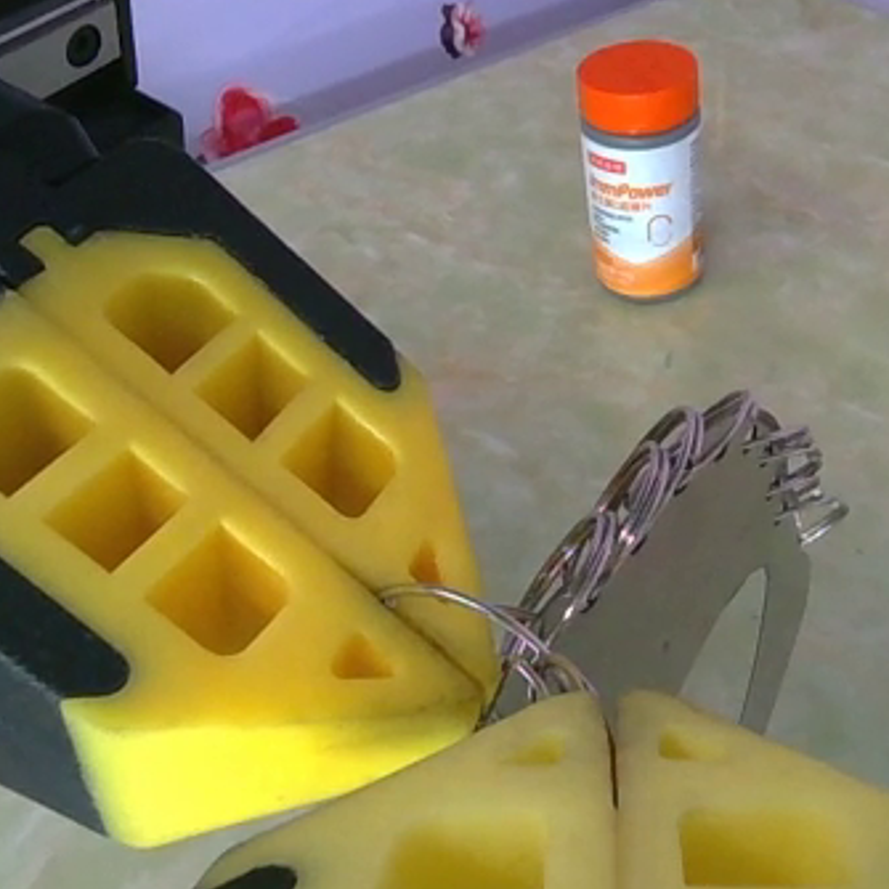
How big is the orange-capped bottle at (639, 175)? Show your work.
Actual size ≈ 11.6 cm
Opposite edges: (637, 41), (642, 301)
Size in pixels = √((642 − 637)² + (301 − 41)²) = 260 px
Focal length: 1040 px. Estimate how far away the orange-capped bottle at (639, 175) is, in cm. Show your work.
Depth = focal length × actual size ÷ size in pixels = 1040 × 11.6 ÷ 260 = 46.4 cm
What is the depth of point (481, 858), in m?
0.07
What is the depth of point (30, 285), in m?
0.10
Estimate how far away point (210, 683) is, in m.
0.09
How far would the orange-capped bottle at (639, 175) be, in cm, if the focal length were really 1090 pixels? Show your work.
Depth = focal length × actual size ÷ size in pixels = 1090 × 11.6 ÷ 260 = 48.6 cm
